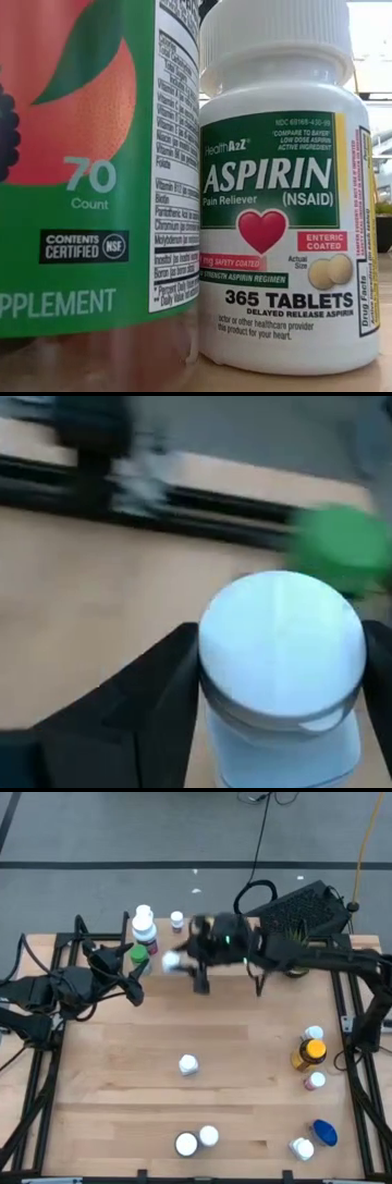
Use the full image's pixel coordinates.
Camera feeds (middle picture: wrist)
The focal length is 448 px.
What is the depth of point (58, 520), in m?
0.505
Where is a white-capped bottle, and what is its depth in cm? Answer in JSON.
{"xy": [283, 674], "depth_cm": 9.1}
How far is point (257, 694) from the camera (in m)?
0.089
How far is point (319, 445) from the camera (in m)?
2.544
